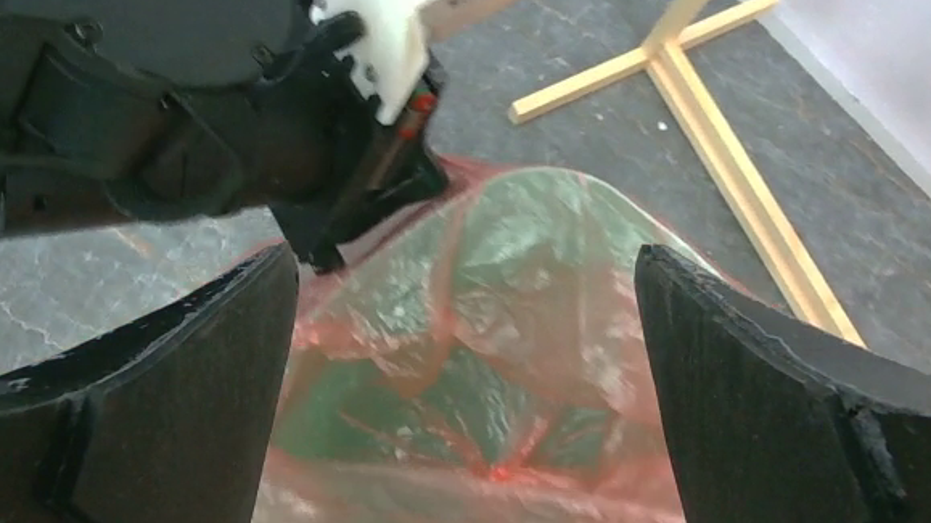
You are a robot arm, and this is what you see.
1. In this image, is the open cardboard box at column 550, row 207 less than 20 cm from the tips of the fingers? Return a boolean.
I don't see an open cardboard box.
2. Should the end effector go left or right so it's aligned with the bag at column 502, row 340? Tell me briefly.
From what I can see, right.
